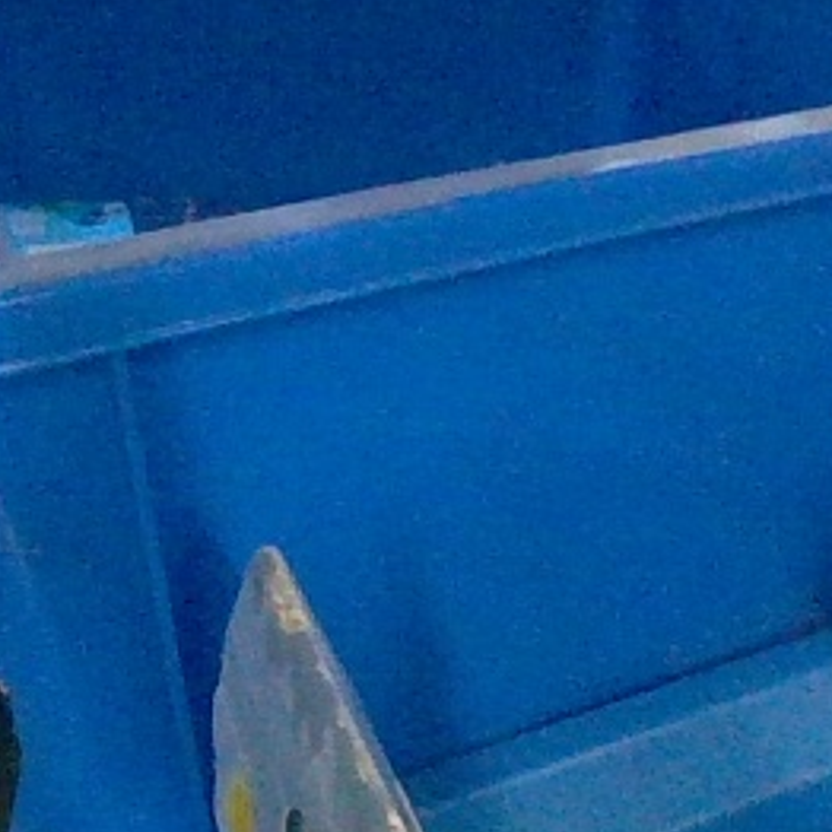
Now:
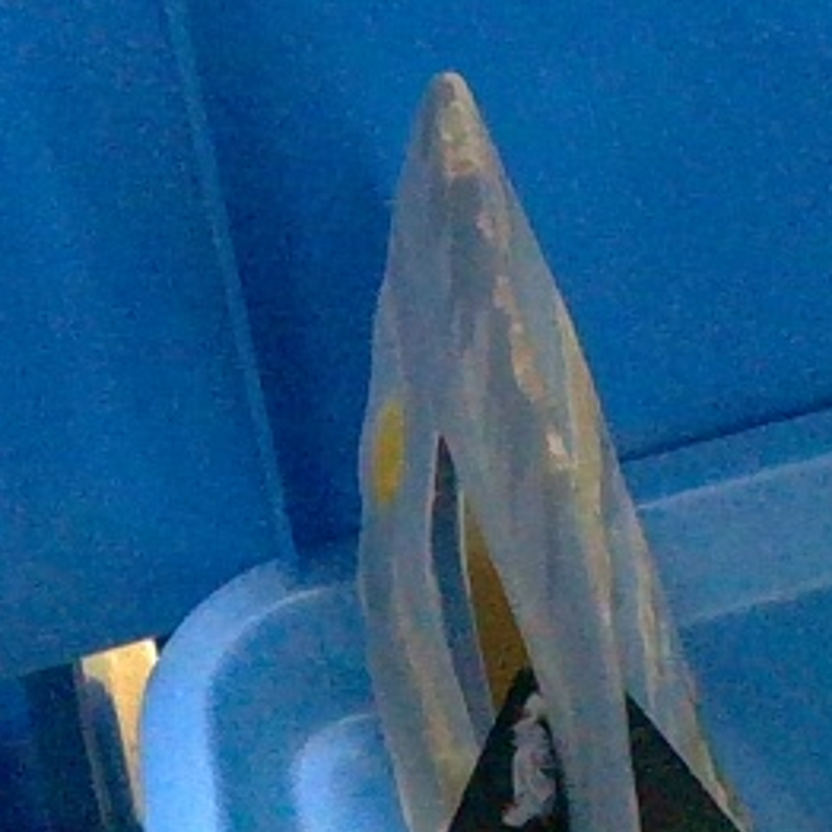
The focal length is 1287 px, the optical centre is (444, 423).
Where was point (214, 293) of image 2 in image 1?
[153, 647]
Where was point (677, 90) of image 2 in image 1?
[508, 476]
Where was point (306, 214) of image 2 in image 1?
[226, 584]
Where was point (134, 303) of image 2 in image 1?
[90, 658]
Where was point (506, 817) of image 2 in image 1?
on the gripper
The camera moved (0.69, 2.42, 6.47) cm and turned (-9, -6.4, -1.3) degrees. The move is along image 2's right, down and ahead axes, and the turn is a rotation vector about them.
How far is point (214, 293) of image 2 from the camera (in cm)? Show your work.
Same point in image 1: (153, 647)
Lens distortion: small
With the camera's turn undone = (153, 647) rotated by (9, 6.4, 1.3) degrees = (302, 435)
Shift in y = 435 − 293 = 142 px
Pixels from centre = 435 − 423 = 12 px
Depth = (focal length × move down − pixels from centre × move ahead) / shift = (1287 × 2.42 − 12 × 6.47) / 142 = (3114.54 − 77.64) / 142 = 3036.9 / 142 = 21.4 cm
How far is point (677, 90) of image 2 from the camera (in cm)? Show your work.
Same point in image 1: (508, 476)
Lens distortion: small
With the camera's turn undone = (508, 476) rotated by (9, 6.4, 1.3) degrees = (656, 275)
Shift in y = 275 − 90 = 185 px
Pixels from centre = 275 − 423 = -148 px
Depth = (focal length × move down − pixels from centre × move ahead) / shift = (1287 × 2.42 − (-148) × 6.47) / 185 = (3114.54 − (-957.56)) / 185 = 4072.1 / 185 = 22.0 cm
